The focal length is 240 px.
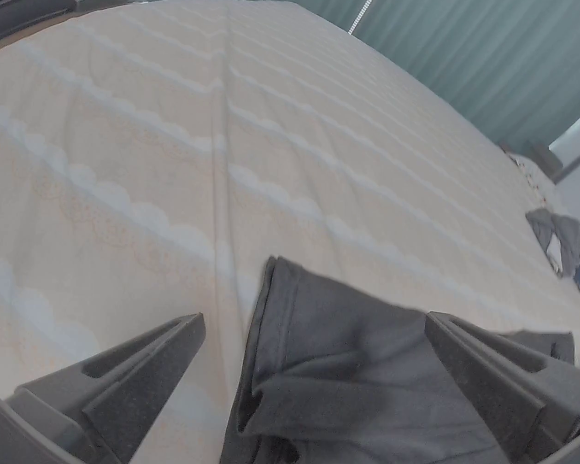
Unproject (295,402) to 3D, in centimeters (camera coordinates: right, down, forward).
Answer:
(0.1, 8.4, 10.6)

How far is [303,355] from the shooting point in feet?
0.409

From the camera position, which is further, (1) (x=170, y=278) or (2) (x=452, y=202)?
(2) (x=452, y=202)

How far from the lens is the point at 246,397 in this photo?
0.352 feet

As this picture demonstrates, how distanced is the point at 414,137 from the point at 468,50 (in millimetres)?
1257

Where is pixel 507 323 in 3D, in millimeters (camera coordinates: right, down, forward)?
(266, 125, 220)

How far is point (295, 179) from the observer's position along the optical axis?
0.663 ft

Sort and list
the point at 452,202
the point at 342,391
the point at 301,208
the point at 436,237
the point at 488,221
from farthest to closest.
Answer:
the point at 488,221, the point at 452,202, the point at 436,237, the point at 301,208, the point at 342,391

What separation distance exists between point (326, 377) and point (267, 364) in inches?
1.26

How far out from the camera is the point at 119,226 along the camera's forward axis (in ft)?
0.408

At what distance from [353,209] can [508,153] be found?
1.644 m

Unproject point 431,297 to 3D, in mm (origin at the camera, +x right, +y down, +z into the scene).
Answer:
(128, 64, 195)

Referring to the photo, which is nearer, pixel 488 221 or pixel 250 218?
pixel 250 218

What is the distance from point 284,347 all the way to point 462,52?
1.659 m

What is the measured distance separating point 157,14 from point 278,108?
30.4 cm

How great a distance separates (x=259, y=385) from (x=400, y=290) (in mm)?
134

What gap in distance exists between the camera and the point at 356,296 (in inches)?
6.15

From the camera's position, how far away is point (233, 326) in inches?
4.91

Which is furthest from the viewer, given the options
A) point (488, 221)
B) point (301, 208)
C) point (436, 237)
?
point (488, 221)

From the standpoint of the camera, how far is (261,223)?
0.548ft

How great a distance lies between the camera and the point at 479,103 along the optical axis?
111.1cm

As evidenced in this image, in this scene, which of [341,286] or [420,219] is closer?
[341,286]

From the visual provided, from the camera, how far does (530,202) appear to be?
66.7 cm
